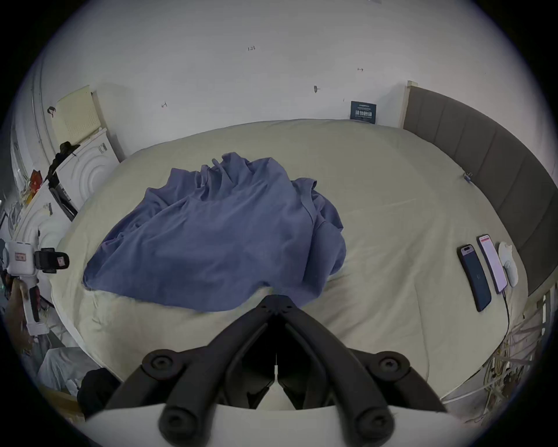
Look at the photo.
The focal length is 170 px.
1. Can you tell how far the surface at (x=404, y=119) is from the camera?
Depth: 69.5 cm.
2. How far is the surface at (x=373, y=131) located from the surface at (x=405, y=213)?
Roughly 57.3 cm.
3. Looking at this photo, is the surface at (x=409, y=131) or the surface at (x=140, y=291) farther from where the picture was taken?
The surface at (x=409, y=131) is deeper.
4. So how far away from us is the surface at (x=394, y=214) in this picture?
Approximately 28.7 cm.
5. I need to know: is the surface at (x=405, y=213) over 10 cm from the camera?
Yep.
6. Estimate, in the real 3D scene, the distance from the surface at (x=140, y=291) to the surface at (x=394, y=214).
49.2 cm
